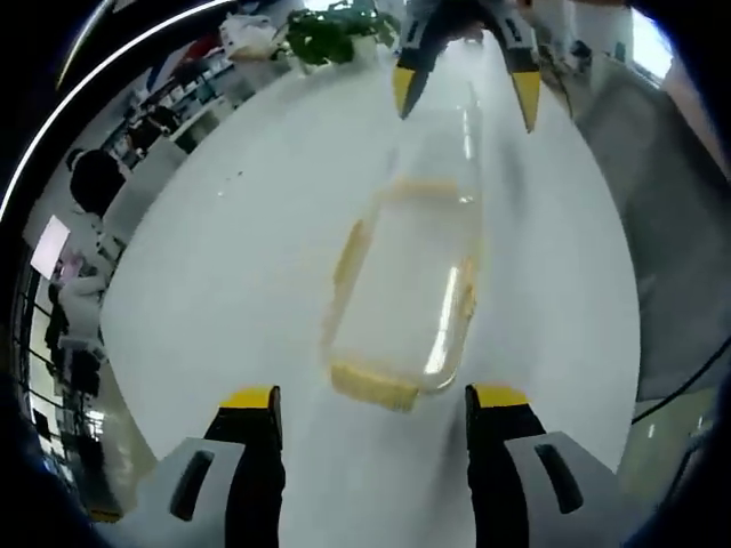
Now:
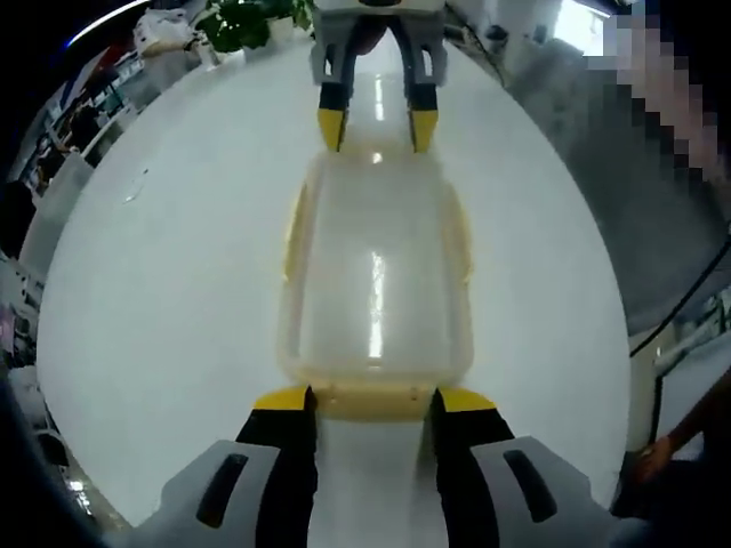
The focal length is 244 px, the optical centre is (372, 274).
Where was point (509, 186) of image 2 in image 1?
[545, 231]
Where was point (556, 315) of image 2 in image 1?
[554, 361]
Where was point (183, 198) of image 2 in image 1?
[272, 205]
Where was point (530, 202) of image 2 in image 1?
[562, 248]
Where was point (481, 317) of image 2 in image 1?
[478, 346]
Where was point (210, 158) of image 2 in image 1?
[297, 174]
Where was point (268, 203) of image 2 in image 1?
[338, 224]
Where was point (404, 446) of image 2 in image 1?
[386, 428]
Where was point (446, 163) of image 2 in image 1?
[489, 205]
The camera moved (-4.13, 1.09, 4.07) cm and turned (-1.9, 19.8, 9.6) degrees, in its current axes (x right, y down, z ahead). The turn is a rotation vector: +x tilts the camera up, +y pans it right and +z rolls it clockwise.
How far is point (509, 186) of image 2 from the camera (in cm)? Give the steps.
Same point in image 1: (545, 231)
Lens distortion: too large to triangulate
Depth: about 18.2 cm
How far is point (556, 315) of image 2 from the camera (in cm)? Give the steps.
Same point in image 1: (554, 361)
Lens distortion: too large to triangulate
Depth: about 13.5 cm
